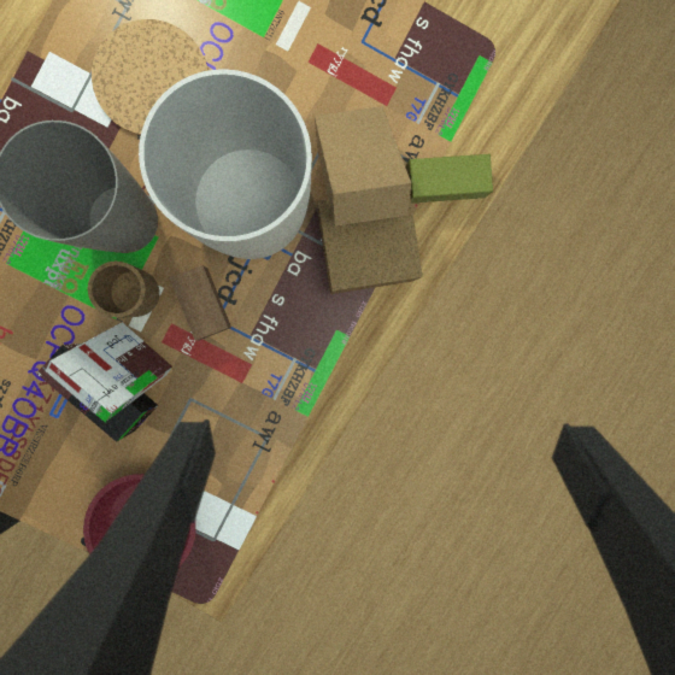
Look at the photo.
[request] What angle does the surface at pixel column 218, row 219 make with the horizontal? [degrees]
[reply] 0
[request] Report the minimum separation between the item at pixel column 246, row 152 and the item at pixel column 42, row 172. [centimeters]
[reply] 1.7
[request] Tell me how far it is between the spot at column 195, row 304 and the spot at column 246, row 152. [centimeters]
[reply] 14.4
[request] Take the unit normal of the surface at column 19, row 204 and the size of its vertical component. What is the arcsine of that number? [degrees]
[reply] 3
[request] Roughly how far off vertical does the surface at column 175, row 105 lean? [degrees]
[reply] 0
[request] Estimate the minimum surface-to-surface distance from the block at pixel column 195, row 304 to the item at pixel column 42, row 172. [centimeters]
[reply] 3.8
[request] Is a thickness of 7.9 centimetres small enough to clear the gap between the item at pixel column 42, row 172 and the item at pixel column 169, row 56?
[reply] no
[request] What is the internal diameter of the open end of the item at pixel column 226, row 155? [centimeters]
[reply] 10.6
